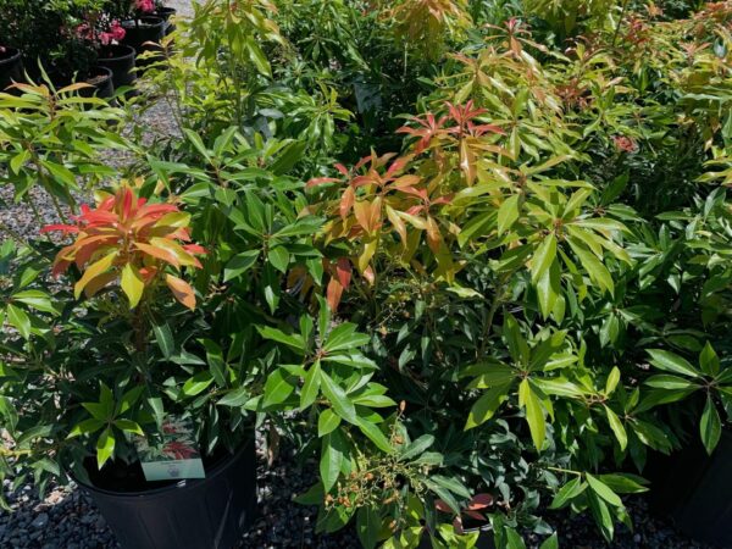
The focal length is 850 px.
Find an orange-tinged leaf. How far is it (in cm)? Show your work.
Location: (176, 251)
Edge pixels: (151, 238), (200, 266)
Size in the image = sqrt((200 - 151)^2 + (266 - 238)^2) = 56 px
Actual size: about 7.2 cm
Distance = focal length * actual size / size in the image = 850 * 7.2 / 56 = 109.3 cm
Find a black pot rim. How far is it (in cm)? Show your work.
Location: (177, 484)
Edge pixels: (84, 488), (253, 443)
Size in the image = sqrt((253 - 84)^2 + (488 - 443)^2) = 175 px
Actual size: about 28.4 cm
Distance = focal length * actual size / size in the image = 850 * 28.4 / 175 = 137.9 cm
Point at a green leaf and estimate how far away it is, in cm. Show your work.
Location: (533, 414)
Edge pixels: (523, 380), (541, 449)
Size in the image = sqrt((541 - 523)^2 + (449 - 380)^2) = 71 px
Actual size: about 9.9 cm
Distance = focal length * actual size / size in the image = 850 * 9.9 / 71 = 118.5 cm
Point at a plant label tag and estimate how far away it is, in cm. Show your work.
Location: (171, 453)
Edge pixels: (143, 467), (194, 441)
Size in the image = sqrt((194 - 143)^2 + (467 - 441)^2) = 57 px
Actual size: about 9.1 cm
Distance = focal length * actual size / size in the image = 850 * 9.1 / 57 = 135.7 cm
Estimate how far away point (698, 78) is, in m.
1.495
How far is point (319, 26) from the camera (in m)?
1.933
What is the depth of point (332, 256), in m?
1.240
